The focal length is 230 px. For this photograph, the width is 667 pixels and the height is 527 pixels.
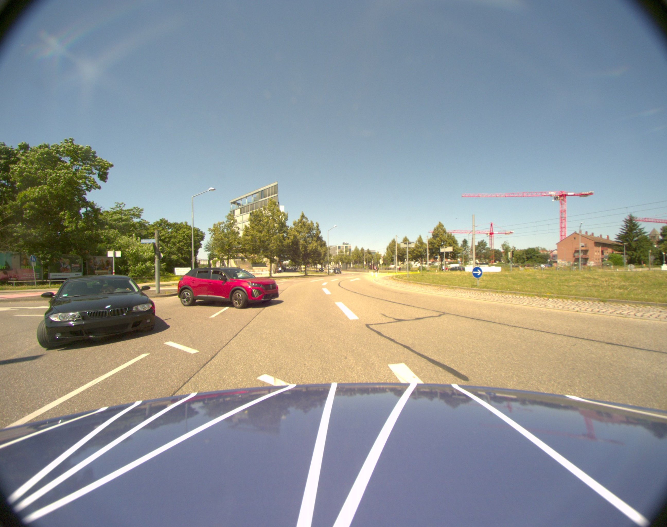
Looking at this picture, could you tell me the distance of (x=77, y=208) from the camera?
88.9 feet

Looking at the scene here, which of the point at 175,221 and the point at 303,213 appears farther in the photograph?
the point at 175,221

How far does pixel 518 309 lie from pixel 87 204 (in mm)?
35124

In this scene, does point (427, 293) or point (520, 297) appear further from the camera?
point (427, 293)

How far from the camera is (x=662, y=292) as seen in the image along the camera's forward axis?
9.00 metres

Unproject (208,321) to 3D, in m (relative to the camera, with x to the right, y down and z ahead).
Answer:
(-3.88, 1.71, 7.21)

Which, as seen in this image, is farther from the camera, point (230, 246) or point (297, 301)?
point (230, 246)

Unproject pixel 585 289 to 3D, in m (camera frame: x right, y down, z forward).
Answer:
(10.91, 1.02, 10.20)

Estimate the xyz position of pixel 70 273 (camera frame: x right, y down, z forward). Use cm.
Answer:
(-3016, 84, 2670)

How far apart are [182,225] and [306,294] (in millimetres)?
82227

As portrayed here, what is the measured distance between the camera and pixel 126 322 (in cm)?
504

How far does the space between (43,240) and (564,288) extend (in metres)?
41.2

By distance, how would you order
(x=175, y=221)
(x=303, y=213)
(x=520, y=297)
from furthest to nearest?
(x=175, y=221), (x=303, y=213), (x=520, y=297)

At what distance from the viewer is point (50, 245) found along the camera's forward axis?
2359 centimetres

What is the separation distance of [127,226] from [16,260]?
2775 centimetres

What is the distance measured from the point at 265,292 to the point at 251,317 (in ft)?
4.33

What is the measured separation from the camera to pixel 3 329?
6.96m

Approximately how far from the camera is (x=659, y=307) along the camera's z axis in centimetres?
662

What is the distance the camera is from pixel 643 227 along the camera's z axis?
259 feet

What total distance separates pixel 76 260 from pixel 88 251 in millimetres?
2019

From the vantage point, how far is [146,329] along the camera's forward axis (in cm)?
539

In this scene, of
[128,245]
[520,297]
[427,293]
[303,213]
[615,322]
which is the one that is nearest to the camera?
[615,322]

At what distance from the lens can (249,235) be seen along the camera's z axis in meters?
37.0
